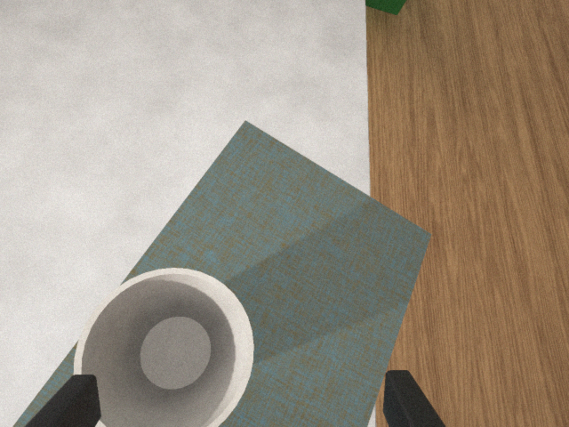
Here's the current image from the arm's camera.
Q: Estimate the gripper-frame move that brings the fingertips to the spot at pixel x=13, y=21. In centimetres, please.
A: Left: 23.1 centimeters / up: 18.0 centimeters / forward: 26.6 centimeters
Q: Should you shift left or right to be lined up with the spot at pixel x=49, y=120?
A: Left
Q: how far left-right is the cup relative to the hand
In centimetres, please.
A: Left: 6.9 centimeters
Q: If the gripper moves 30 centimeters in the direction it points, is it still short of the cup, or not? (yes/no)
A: No
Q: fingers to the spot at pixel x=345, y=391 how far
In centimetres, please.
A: Approximately 20.1 centimeters
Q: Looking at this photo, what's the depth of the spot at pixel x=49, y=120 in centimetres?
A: Approximately 29.6 centimeters
